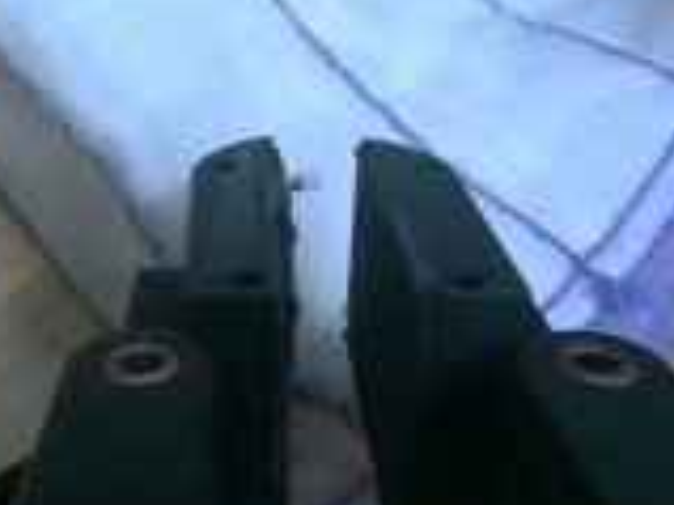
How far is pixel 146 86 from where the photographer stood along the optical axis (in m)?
0.12

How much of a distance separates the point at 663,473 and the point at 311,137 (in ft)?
0.25

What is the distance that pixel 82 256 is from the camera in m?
0.12

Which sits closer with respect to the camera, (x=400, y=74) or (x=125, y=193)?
(x=125, y=193)

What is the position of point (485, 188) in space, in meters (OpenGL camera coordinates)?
(0.021, 0.009, -0.135)

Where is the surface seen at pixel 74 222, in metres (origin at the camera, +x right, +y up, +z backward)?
(-0.036, 0.004, -0.121)

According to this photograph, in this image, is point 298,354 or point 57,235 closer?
point 298,354

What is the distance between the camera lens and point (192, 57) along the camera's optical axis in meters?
0.12

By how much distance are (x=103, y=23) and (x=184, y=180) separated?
0.082 ft

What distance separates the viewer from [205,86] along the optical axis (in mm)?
122

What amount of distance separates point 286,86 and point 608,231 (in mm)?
50

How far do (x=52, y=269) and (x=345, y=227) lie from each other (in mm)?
46

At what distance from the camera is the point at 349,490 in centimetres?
10.1

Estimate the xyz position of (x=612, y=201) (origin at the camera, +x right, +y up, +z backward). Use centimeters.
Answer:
(3.9, 0.8, -13.9)

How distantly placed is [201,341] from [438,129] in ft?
0.25

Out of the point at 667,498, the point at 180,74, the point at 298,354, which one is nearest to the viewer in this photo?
the point at 667,498

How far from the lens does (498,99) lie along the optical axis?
148mm

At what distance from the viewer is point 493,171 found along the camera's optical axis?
138 mm

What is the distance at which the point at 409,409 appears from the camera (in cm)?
7.8

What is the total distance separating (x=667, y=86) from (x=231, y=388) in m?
0.11

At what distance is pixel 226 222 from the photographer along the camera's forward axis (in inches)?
3.31

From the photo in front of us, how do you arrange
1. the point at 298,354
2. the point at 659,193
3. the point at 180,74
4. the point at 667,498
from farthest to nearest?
the point at 659,193, the point at 180,74, the point at 298,354, the point at 667,498

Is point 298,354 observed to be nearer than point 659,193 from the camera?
Yes
